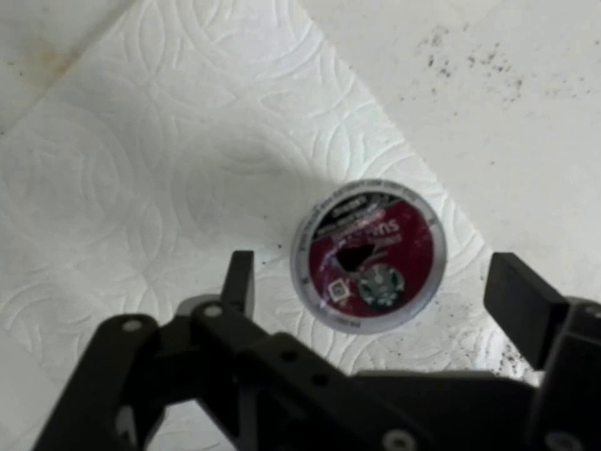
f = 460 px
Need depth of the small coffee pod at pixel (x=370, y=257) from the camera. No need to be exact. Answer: Approximately 7 in.
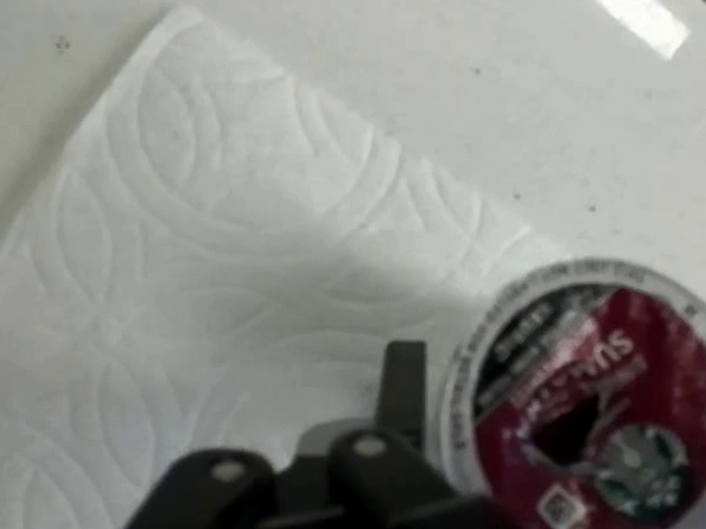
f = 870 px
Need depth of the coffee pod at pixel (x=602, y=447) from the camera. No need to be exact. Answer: Approximately 5 in.
